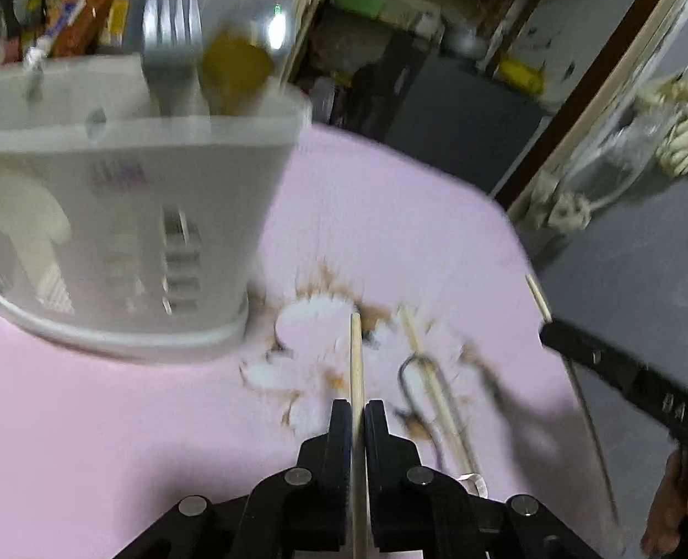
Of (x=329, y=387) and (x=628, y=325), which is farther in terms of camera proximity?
(x=628, y=325)

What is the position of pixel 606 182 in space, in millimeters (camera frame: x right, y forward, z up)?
(634, 629, 264)

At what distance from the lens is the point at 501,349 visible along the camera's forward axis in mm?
261

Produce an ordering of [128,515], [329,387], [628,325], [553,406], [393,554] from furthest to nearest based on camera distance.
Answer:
[628,325] → [553,406] → [329,387] → [393,554] → [128,515]

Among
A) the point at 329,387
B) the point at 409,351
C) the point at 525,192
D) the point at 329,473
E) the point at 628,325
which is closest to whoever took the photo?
the point at 329,473

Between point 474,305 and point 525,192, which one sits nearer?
point 474,305

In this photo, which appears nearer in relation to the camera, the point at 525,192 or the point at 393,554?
the point at 393,554

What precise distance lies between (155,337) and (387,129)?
1052 mm

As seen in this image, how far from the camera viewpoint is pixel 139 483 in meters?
0.112

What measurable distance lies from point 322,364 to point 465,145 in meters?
1.103

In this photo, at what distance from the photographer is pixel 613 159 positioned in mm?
531

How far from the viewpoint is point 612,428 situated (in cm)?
50.9

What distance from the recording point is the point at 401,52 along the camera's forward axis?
103.1 cm

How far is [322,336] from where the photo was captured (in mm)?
202

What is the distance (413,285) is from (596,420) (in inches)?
25.96

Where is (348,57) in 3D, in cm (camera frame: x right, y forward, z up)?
(1.4, 155.6, 120.9)

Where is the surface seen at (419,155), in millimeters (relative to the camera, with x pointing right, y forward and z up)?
(252, 1089, 428)

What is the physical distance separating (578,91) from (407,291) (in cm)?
85.8

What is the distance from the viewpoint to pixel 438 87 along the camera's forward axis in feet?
2.967

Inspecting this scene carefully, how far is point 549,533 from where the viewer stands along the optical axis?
46mm

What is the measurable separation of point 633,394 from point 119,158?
0.202m

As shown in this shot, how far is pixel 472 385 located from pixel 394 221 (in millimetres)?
165

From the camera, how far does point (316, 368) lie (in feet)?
0.613
